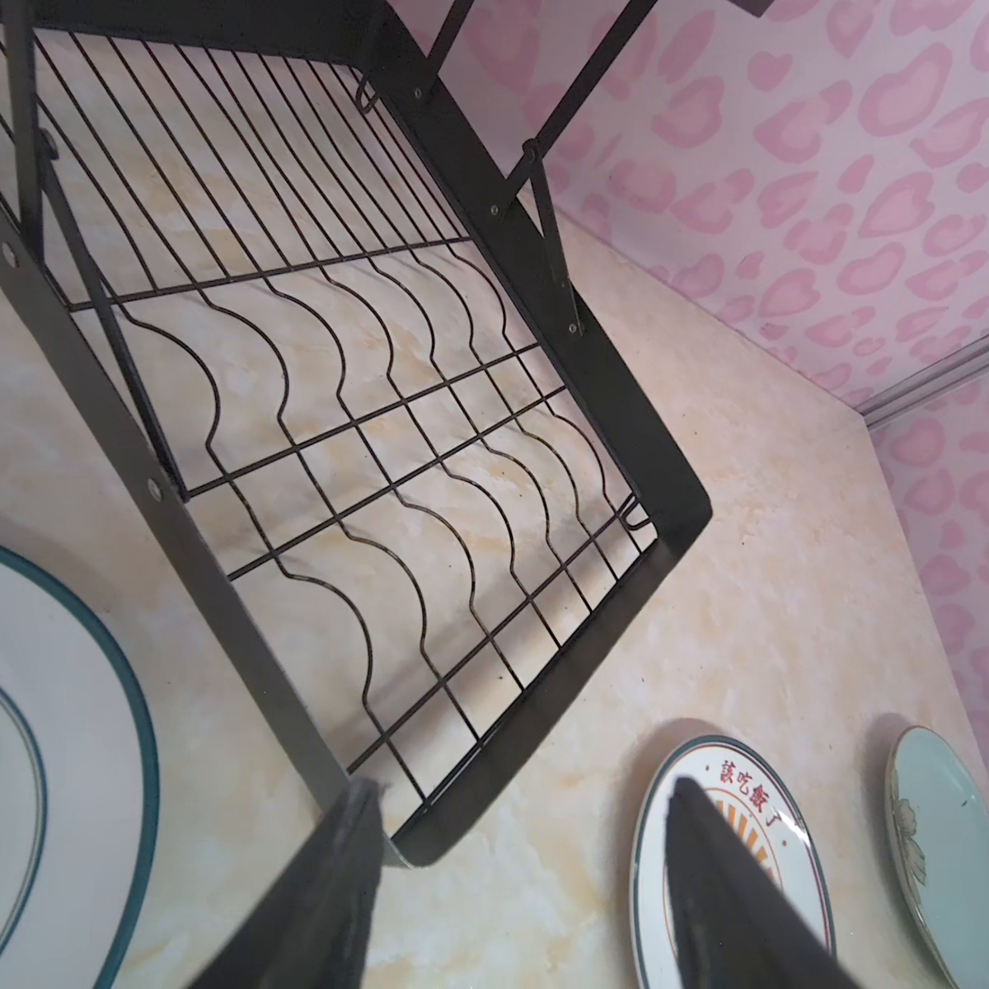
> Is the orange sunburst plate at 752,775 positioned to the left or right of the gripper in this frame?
I'd say right.
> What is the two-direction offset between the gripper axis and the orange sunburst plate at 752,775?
The gripper should go 16.3 centimetres right and 24.4 centimetres down.
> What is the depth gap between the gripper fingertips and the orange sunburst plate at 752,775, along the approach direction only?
I'd say 19.5 centimetres.
